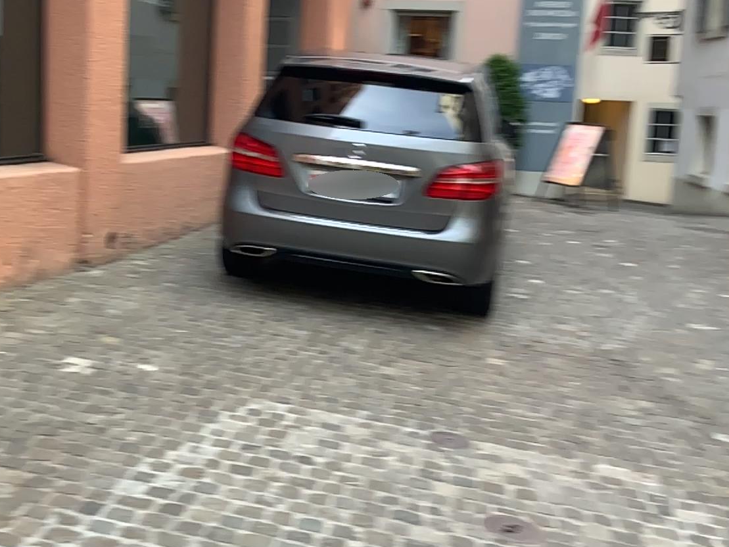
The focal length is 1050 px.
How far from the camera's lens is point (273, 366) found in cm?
494

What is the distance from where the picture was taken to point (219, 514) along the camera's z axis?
10.8 ft

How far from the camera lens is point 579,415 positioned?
493 centimetres

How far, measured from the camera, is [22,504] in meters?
3.12

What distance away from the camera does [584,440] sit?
15.1ft

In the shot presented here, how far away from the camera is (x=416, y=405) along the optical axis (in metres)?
4.71

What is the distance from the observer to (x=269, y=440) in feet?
13.1

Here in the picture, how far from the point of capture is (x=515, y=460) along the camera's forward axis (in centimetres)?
423
